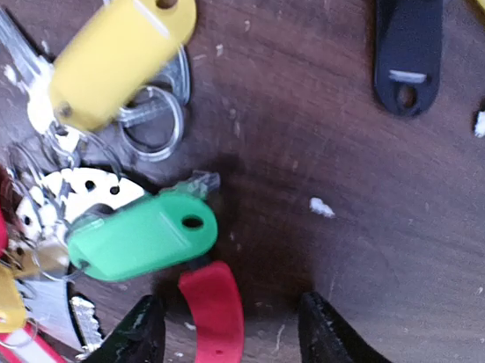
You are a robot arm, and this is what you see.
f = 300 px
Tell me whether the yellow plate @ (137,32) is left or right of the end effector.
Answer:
left
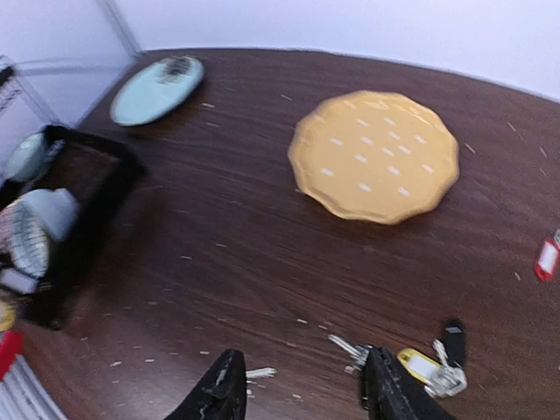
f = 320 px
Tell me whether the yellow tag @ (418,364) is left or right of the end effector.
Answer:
right
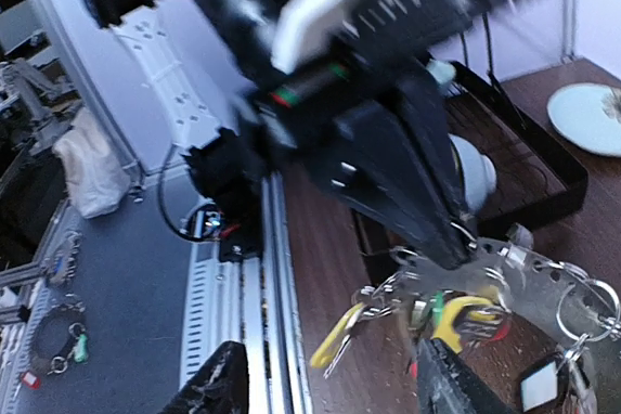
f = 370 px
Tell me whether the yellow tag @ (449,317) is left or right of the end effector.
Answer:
right
